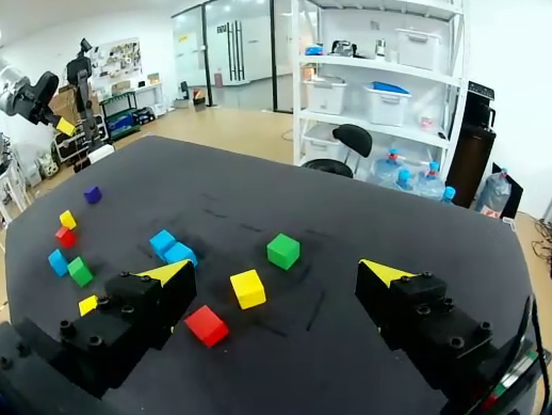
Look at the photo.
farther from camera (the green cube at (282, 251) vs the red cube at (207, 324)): The green cube.
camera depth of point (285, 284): 26.7 centimetres.
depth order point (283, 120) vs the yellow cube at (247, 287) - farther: Point (283, 120).
